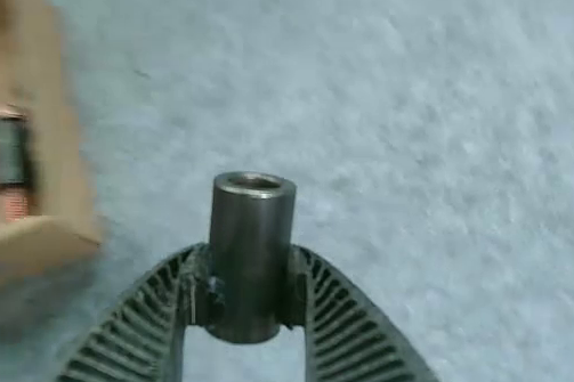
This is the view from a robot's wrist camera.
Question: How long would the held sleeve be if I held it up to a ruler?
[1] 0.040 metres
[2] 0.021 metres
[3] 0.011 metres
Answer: 1

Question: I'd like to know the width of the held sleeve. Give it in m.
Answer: 0.018 metres.

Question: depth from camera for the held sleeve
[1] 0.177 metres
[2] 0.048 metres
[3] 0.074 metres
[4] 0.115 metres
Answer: 4

